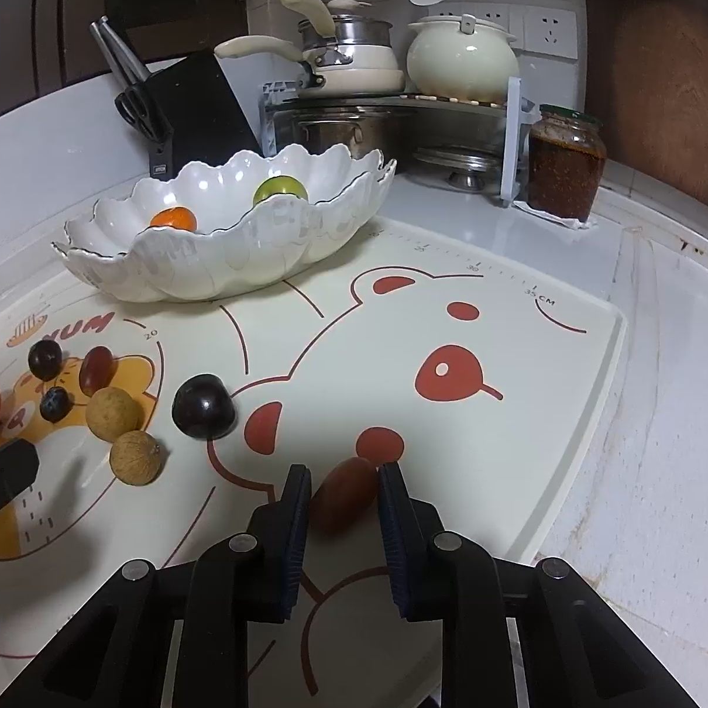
How far off is the mat at (542,386) from whoever took this picture? -> around 163mm
For a two-finger grasp, how wide is the reddish oval fruit at (343,494)? -> around 19mm
